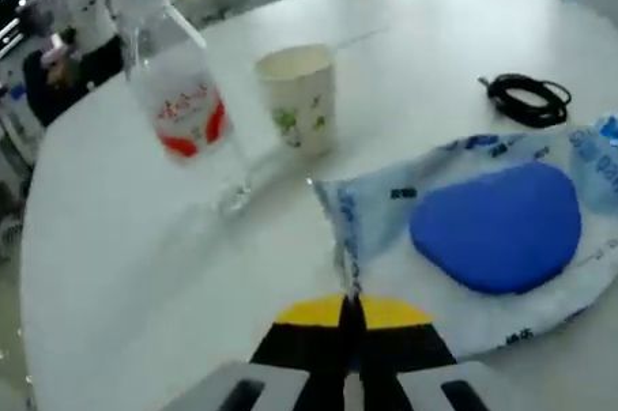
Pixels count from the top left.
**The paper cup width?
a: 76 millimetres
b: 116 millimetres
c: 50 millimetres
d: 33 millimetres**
c

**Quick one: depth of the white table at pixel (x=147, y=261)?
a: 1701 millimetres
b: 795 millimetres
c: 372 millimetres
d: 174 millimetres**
d

